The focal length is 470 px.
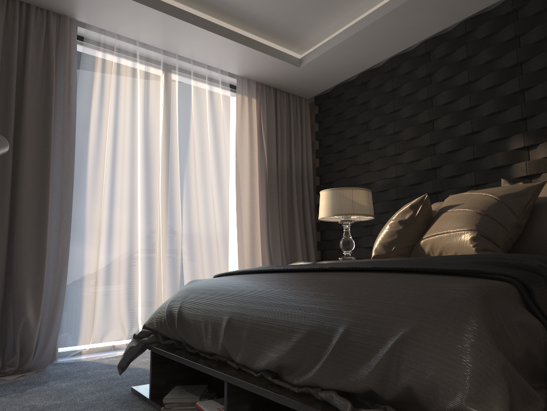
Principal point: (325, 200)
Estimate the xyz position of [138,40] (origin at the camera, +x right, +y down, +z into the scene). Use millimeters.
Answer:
(-1544, -1322, 3892)

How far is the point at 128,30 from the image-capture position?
3.73 m

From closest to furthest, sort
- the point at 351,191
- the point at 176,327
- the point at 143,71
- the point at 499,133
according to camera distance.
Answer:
the point at 176,327
the point at 499,133
the point at 351,191
the point at 143,71

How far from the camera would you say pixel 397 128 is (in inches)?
163

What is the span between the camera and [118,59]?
3802 mm

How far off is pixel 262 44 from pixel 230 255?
1923 mm

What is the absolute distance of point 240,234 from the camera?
4439 millimetres

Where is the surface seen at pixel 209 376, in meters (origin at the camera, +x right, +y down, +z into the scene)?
(-0.58, 0.87, 2.34)

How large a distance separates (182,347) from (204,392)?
224 mm

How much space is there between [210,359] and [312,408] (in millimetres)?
803

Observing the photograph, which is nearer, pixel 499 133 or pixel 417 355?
pixel 417 355

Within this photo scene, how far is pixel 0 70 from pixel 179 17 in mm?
1263

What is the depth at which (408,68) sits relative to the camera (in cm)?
408

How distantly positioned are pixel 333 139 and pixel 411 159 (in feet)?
3.82

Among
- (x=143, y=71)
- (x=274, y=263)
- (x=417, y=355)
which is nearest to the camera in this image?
(x=417, y=355)

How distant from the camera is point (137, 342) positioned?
2.31 m

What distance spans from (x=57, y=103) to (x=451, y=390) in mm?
3468

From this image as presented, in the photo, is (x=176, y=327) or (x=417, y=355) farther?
(x=176, y=327)

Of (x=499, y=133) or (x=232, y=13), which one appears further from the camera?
(x=232, y=13)

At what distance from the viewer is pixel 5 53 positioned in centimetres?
320

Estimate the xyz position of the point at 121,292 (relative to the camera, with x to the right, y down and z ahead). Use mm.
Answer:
(-1571, 709, 3623)

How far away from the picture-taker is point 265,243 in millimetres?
4507

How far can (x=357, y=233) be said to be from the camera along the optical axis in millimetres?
4483
